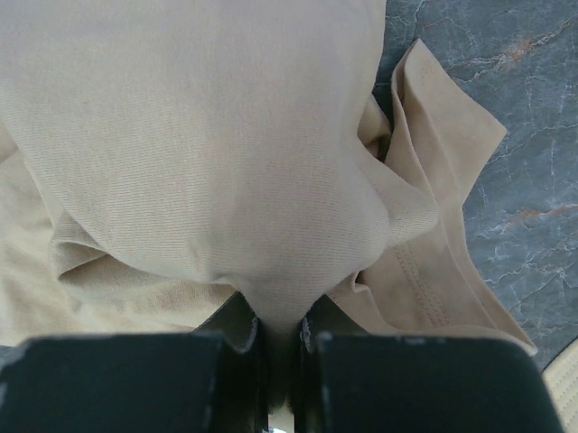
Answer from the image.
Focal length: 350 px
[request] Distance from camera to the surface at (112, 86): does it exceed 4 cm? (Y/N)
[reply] Y
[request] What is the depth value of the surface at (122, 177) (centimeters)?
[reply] 9.8 cm
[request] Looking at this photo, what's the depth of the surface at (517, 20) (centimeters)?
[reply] 19.0 cm
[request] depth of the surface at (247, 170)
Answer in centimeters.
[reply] 9.4 cm
